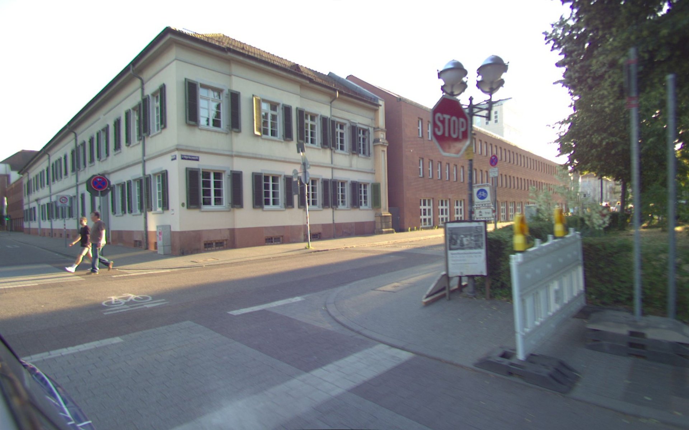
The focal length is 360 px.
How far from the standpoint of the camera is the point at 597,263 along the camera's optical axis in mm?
4866

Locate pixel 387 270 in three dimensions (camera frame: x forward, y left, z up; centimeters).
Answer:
(945, -127, -146)

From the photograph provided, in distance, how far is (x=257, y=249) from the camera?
15.7m

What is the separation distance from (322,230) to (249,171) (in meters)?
5.54

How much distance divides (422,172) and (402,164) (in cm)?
306

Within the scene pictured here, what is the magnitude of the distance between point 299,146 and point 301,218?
429 centimetres

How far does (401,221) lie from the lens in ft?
84.5

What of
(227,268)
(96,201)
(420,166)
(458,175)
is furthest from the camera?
(458,175)

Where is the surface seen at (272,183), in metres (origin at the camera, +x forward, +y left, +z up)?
(17.51, 3.27, 1.44)

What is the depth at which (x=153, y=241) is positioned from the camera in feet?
52.2

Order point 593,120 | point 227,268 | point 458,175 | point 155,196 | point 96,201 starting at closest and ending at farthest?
point 227,268 < point 155,196 < point 593,120 < point 96,201 < point 458,175

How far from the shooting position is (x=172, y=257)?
13732 mm

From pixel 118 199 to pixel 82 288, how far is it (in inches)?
571

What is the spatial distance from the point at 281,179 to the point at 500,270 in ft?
43.4

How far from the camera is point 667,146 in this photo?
51.0ft

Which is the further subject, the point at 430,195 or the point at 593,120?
the point at 430,195

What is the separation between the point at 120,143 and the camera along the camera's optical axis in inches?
749

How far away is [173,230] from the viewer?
47.2 ft

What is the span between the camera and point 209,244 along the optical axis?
1510cm

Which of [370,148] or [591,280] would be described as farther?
[370,148]

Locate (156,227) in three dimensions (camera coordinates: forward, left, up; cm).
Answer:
(1476, 754, -55)

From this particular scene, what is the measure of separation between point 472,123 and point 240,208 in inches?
481

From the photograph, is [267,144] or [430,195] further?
[430,195]
